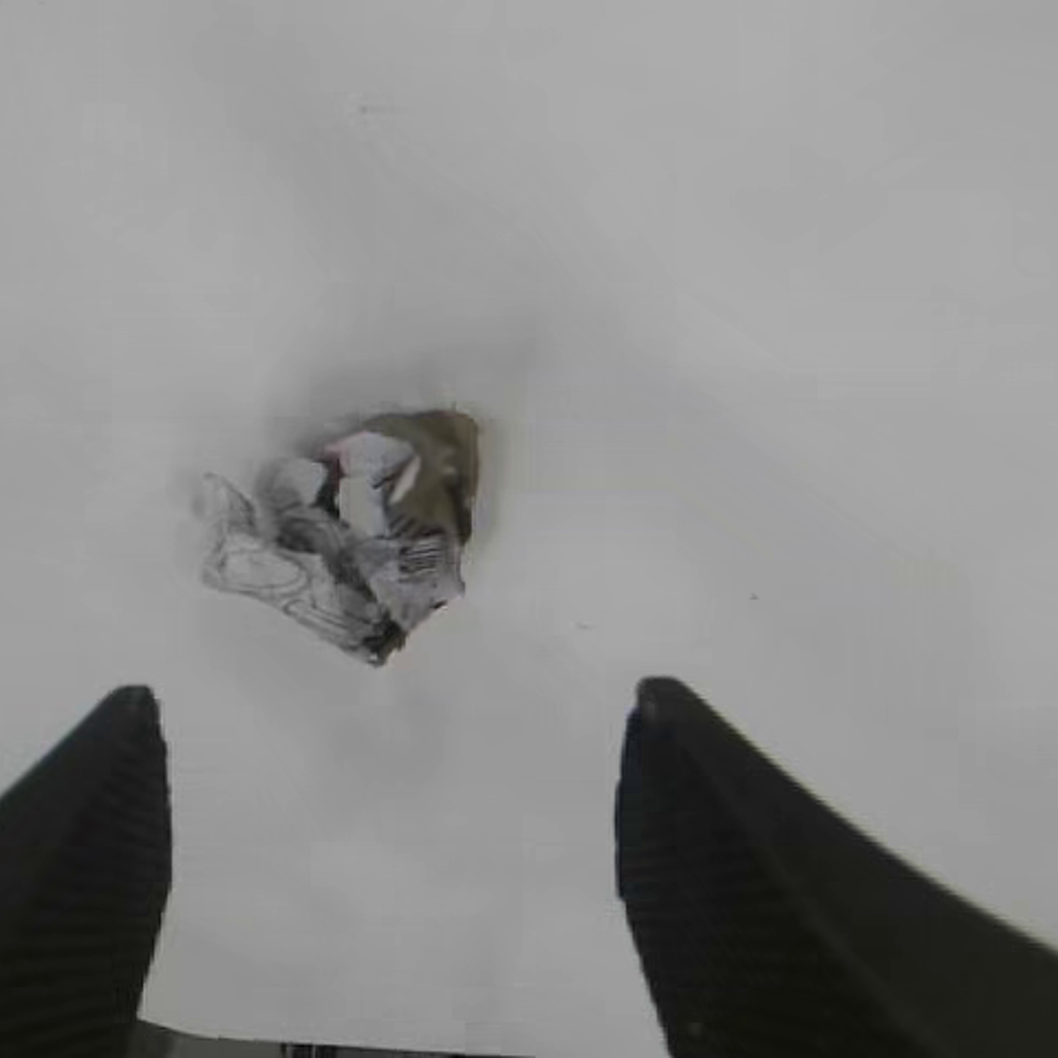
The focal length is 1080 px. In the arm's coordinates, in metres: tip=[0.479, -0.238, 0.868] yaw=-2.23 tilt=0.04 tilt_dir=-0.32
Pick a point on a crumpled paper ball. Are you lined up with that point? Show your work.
Crumpled paper ball: pixel (340, 525)
Where the gripper would land: (385, 484)
Error right in the picture ≈ -0.007 m
Error up in the picture ≈ -0.006 m
Picture right, in the arm's axes = (cos(yaw), sin(yaw)) = (cos(-2.23), sin(-2.23)) = (-0.612, -0.790)
Picture up, in the arm's axes = (-sin(yaw), cos(yaw)) = (0.790, -0.612)
Move = error right × picture right + error up × picture up = -0.007 × (-0.612, -0.790) + (-0.006) × (0.790, -0.612) = (0.000, 0.009) m
Target = tip + move = (0.479, -0.238) + (0.000, 0.009) = (0.479, -0.229) m
Distance to move = √(0.000² + 0.009²) = 0.009 m
Lined up (within 0.02 m)? 0.009 < 0.02, so yes
